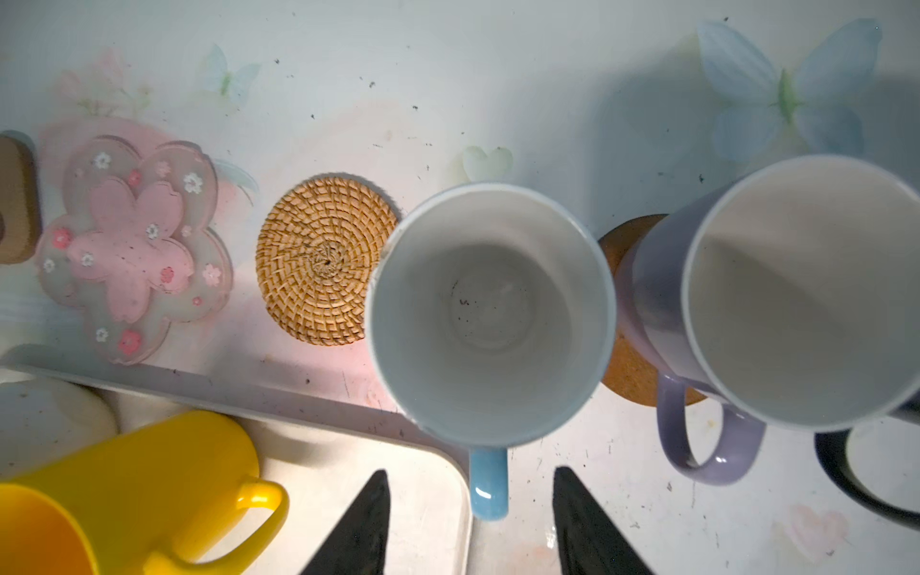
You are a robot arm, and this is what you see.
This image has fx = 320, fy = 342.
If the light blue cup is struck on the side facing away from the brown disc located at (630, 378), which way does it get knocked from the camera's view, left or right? Right
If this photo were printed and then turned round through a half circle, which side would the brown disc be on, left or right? Left
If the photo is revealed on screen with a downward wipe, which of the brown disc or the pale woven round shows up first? The pale woven round
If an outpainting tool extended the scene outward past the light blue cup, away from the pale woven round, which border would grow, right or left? Right
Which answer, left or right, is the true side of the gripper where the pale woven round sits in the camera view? Left
